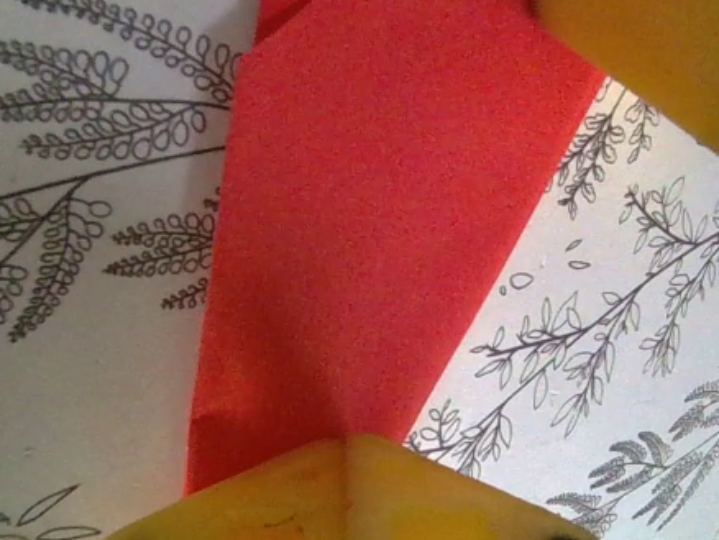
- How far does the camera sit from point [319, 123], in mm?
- Approx. 76mm
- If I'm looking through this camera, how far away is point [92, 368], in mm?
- Approx. 72mm
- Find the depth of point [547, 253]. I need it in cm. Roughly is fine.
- Approx. 11cm
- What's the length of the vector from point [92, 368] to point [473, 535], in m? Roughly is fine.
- Approx. 0.05m
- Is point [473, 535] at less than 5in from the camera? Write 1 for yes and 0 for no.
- 1
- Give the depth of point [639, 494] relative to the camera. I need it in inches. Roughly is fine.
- Approx. 6in
